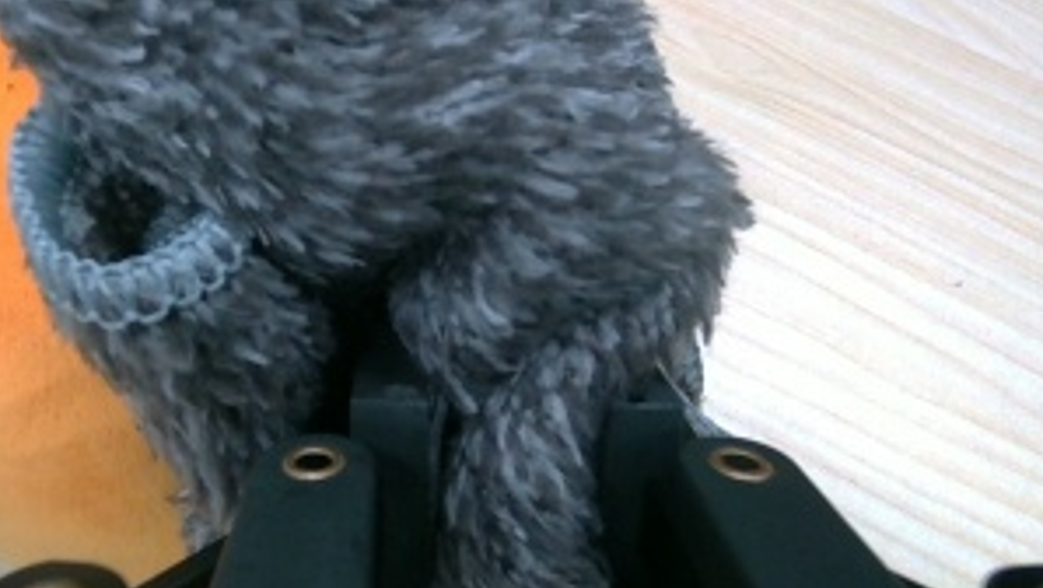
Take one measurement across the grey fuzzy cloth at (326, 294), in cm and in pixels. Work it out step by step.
Real size ≈ 7.0 cm
Edge pixels: (47, 294), (715, 294)
Size in pixels = 715 − 47 = 668 px
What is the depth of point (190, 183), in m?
0.073
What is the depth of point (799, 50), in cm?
26.1
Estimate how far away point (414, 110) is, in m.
0.070
